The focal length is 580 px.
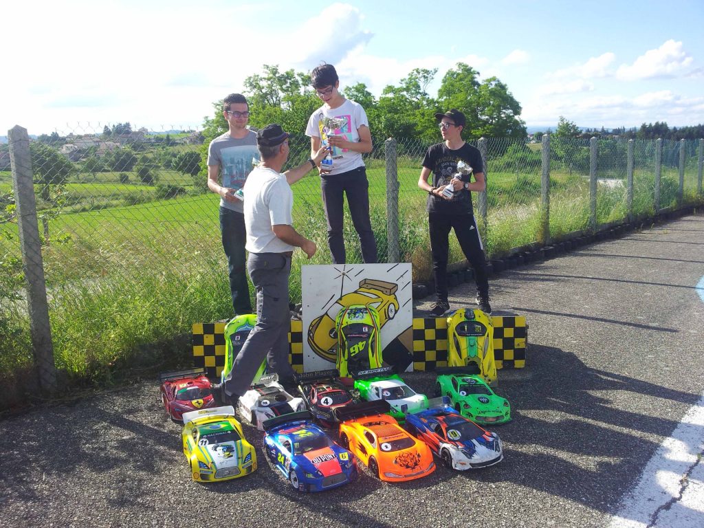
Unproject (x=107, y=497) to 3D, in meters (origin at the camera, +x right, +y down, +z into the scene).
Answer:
(-1.40, 1.33, 3.34)

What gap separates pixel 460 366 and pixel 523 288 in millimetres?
3915

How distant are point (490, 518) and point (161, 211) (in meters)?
4.46

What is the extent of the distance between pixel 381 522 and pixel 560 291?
589cm

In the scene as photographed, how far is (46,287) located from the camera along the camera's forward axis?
5.35m

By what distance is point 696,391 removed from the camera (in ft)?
15.3

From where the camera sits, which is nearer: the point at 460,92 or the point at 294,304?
the point at 294,304

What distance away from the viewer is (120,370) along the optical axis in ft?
17.1

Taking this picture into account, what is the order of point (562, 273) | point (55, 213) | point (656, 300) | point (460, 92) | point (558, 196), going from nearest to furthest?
point (55, 213), point (656, 300), point (562, 273), point (558, 196), point (460, 92)

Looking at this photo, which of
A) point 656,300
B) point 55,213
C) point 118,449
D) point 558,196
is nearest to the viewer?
point 118,449

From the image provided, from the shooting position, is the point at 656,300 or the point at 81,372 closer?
the point at 81,372

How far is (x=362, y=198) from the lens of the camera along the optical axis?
5711mm

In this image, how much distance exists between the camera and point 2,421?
438 centimetres

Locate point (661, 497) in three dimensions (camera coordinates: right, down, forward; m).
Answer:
(1.70, 1.28, 3.21)

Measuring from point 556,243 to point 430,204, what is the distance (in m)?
6.71

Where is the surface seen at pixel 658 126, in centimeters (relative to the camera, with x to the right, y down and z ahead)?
(3093, -1382, 5888)

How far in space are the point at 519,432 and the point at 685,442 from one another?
41.3 inches

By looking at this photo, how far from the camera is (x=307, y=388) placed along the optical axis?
451 centimetres

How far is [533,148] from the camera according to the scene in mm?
11219

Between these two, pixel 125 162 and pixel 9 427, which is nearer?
pixel 9 427

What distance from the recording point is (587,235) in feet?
41.4

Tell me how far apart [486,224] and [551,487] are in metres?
6.58

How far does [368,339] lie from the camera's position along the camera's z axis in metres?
4.93
